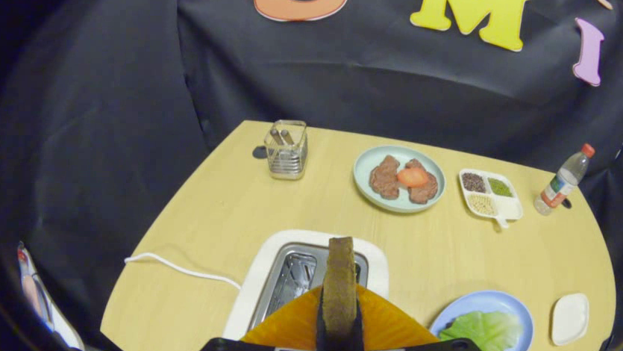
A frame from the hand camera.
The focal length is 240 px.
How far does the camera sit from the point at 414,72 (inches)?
around 23.0 inches
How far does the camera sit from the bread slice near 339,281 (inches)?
around 4.5 inches
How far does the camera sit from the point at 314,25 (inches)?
around 21.8 inches
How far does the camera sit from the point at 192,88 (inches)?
around 30.0 inches
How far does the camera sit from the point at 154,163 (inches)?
around 28.0 inches
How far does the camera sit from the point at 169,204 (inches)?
around 18.3 inches
